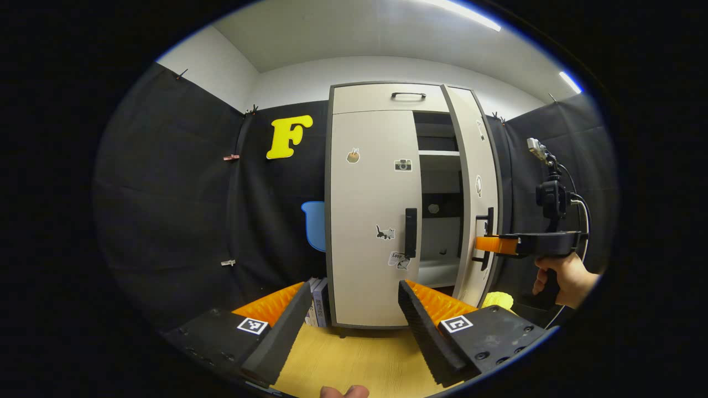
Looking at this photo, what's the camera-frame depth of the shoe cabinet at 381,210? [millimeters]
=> About 474 millimeters
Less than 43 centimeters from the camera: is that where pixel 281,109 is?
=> No
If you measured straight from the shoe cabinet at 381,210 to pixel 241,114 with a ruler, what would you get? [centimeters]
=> About 117.0 centimeters
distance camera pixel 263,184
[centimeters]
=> About 92.7 centimeters
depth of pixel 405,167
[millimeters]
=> About 465 millimeters
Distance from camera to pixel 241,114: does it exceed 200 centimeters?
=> No
